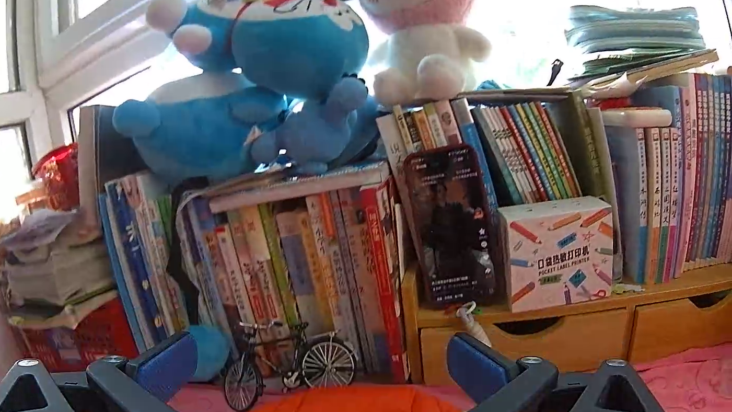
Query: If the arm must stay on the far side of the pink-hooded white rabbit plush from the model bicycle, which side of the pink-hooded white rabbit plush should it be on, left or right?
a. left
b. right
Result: b. right
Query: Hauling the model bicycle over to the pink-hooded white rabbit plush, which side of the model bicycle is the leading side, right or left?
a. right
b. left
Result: a. right
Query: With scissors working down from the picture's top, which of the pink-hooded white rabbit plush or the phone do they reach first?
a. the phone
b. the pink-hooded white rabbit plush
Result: b. the pink-hooded white rabbit plush
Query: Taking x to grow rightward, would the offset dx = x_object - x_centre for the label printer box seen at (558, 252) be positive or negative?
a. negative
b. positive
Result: b. positive
